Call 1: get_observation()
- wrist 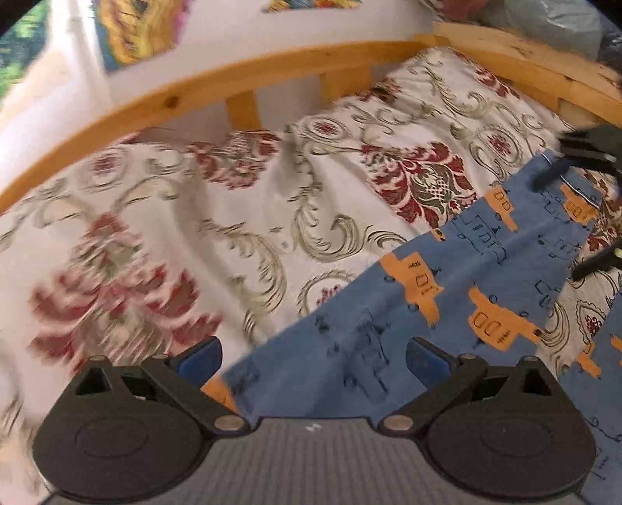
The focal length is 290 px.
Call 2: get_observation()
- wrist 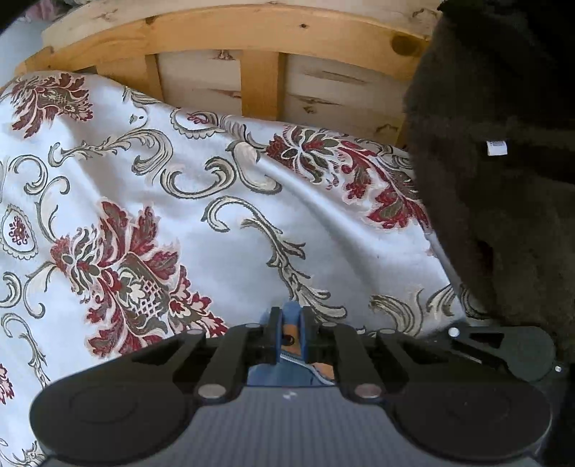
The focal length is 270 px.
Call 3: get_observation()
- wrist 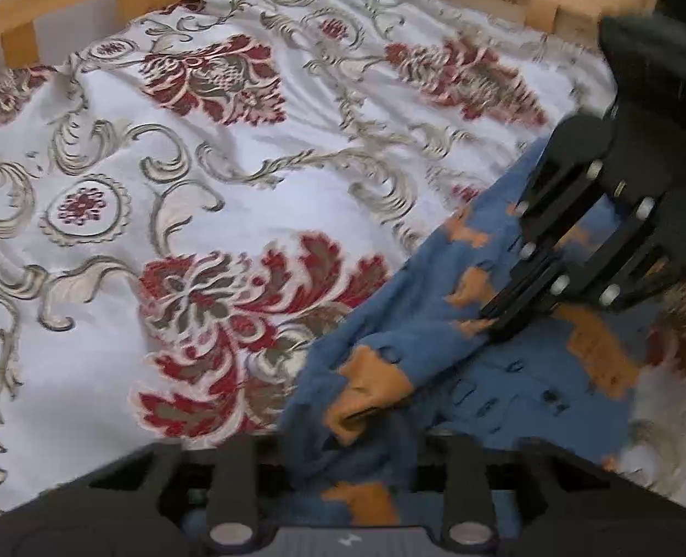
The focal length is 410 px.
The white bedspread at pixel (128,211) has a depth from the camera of 0.254 m.
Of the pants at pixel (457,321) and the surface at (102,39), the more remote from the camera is the surface at (102,39).
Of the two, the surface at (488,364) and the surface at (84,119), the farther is the surface at (84,119).
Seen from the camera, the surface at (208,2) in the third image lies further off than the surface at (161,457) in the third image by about 0.379 m.
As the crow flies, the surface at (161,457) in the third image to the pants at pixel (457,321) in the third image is 0.167 m.
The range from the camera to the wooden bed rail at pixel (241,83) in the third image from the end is 0.384 m.
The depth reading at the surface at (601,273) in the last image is 0.172 m.
